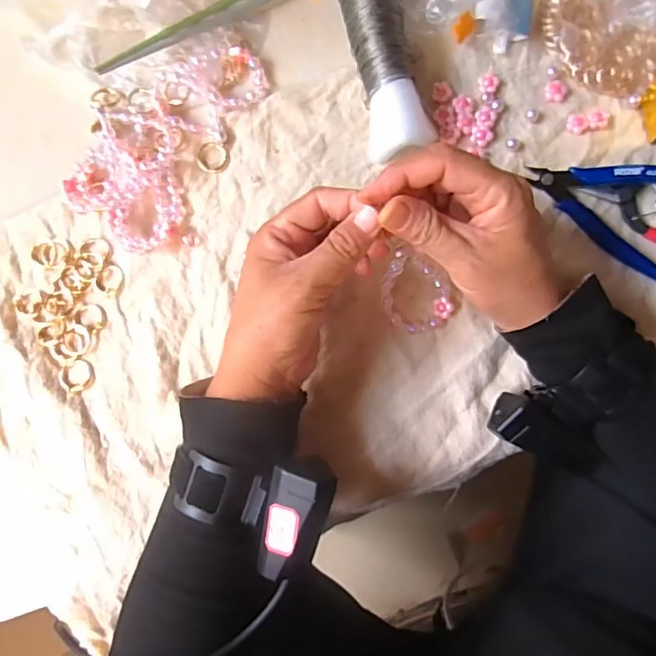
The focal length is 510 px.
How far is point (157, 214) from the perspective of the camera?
389 mm

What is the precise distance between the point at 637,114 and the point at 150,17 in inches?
14.32

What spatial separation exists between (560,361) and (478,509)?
24.70 inches

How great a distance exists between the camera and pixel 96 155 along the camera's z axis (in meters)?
0.395

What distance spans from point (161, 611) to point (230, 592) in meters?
0.039

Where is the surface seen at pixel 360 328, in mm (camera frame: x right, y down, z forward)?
(25, 1, 369)

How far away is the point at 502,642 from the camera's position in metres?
0.378

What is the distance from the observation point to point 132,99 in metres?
0.409

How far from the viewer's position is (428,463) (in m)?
0.352

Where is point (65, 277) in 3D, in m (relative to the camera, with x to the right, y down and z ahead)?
(-0.193, -0.036, 0.390)

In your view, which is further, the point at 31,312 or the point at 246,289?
the point at 31,312

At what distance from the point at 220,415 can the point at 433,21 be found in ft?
1.028

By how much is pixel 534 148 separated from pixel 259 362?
0.846 feet

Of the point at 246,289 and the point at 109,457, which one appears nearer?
the point at 246,289

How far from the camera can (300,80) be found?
39.7cm

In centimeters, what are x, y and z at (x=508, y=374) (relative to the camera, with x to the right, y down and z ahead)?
(12.9, 3.4, 35.5)

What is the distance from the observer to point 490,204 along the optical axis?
278 millimetres

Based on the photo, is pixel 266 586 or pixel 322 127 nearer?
pixel 266 586

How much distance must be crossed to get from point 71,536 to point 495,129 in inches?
16.57

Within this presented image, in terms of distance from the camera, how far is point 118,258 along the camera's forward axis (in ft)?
1.278

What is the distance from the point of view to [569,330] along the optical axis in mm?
290
